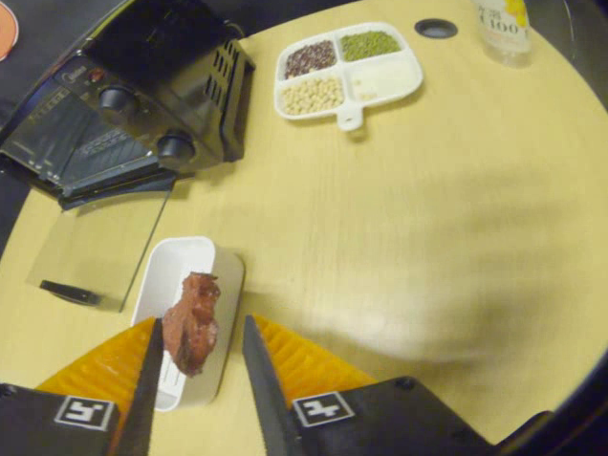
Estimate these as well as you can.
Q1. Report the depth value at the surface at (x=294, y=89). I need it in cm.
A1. 30.8cm

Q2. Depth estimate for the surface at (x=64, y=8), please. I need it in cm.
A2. 32.0cm

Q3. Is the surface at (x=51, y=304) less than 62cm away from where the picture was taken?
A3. yes

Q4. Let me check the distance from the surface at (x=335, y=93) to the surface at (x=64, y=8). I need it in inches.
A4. 24.4in

